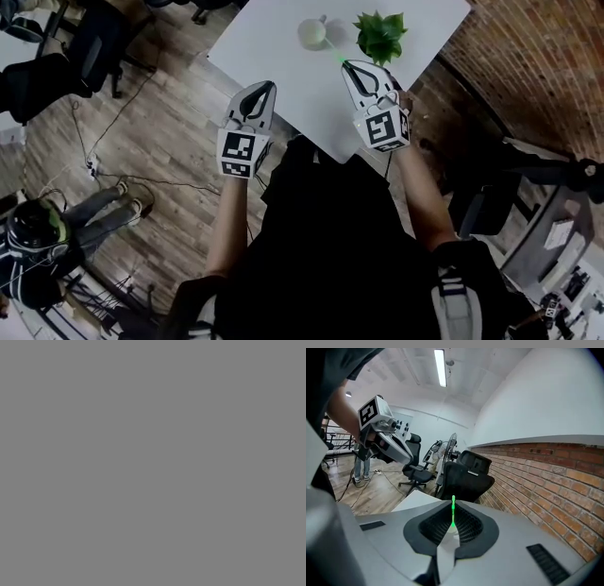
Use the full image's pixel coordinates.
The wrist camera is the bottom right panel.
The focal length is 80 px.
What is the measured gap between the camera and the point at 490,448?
135.4cm

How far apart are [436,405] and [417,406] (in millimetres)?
799

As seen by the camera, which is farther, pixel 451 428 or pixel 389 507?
pixel 451 428

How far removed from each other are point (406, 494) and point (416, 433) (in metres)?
2.44

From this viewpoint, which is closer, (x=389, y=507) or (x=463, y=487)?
(x=463, y=487)

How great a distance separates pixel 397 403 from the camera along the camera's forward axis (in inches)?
94.08

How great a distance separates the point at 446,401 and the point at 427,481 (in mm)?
3178

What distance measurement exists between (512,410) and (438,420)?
267.0cm

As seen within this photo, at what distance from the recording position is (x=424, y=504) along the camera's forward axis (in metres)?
0.43

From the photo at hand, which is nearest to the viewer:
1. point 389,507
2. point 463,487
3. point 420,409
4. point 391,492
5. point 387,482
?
point 463,487

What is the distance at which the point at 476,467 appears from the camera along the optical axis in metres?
0.64

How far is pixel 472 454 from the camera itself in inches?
26.38

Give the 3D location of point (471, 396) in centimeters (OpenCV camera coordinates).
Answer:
(61.8, -253.7, 214.2)

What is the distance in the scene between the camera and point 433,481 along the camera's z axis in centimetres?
238.2

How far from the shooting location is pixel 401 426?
13.573 feet

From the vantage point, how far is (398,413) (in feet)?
11.63

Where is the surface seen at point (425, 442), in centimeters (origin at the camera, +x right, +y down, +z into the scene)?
(-117.3, -95.3, 281.1)
